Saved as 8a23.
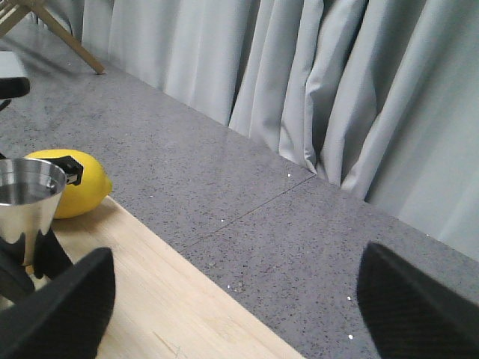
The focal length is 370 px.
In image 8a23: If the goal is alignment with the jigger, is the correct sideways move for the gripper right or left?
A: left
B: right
A: left
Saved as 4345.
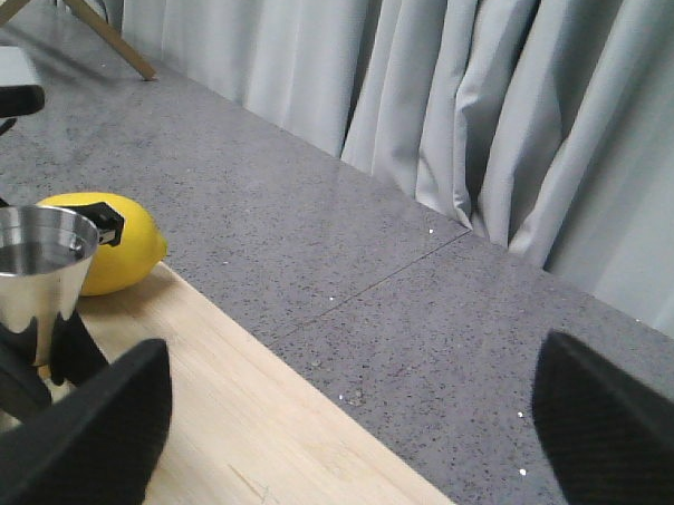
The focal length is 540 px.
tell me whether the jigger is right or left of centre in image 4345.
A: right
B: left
B: left
